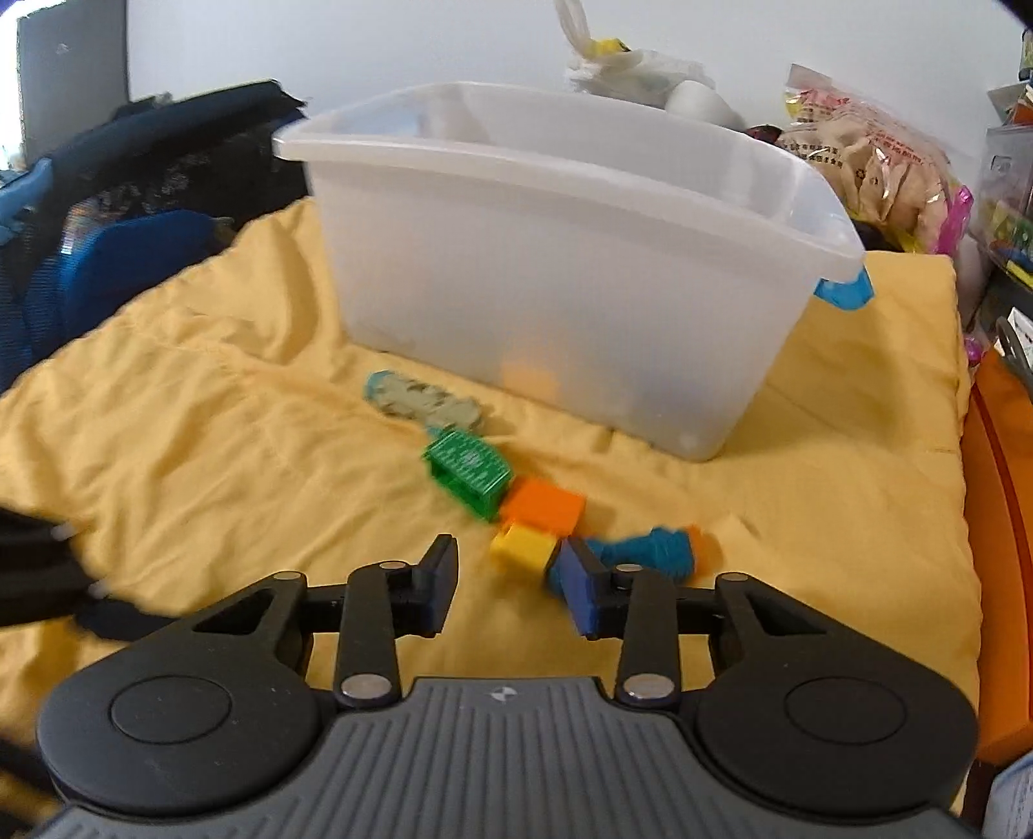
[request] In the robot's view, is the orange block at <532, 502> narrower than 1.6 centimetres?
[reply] no
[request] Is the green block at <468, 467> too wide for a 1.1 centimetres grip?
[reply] yes
